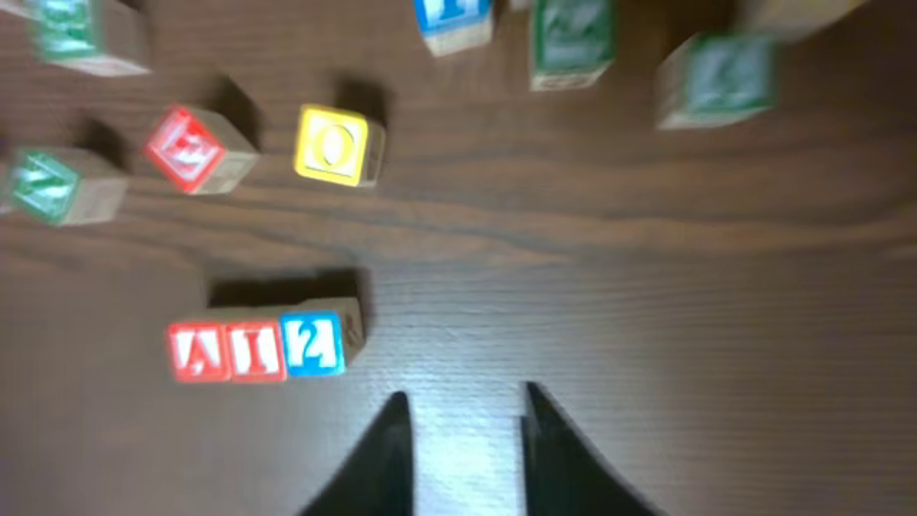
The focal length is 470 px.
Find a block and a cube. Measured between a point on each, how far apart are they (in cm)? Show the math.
Block: pixel (202, 152), depth ≈ 21.2 cm
Cube: pixel (718, 70), depth ≈ 18.1 cm
Offset in the image plane ≈ 22.1 cm
Depth offset = 21.2 - 18.1 = 3.1 cm
Distance = sqrt(offset in the image plane^2 + depth offset^2) = sqrt(22.1^2 + 3.1^2) = 22.3 cm
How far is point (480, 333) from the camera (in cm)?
24.1
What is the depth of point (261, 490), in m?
0.271
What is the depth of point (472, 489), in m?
0.254
